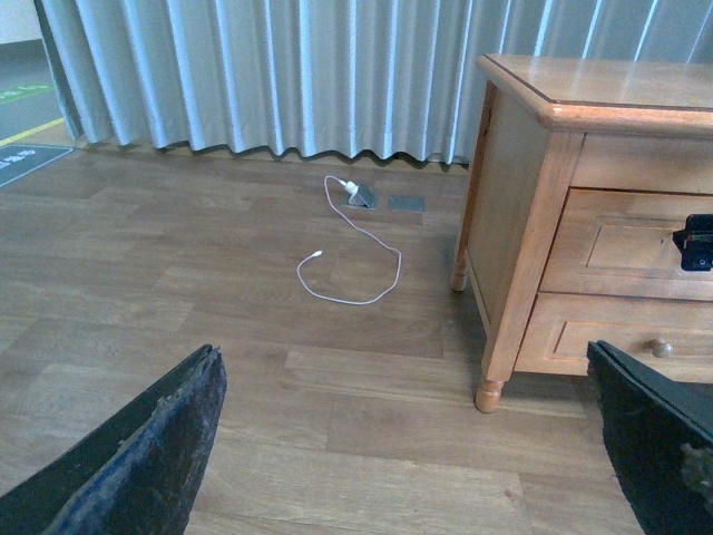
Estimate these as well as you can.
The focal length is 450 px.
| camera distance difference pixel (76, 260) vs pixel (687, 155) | 69 cm |
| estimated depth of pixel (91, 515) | 6 cm |
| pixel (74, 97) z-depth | 177 cm |
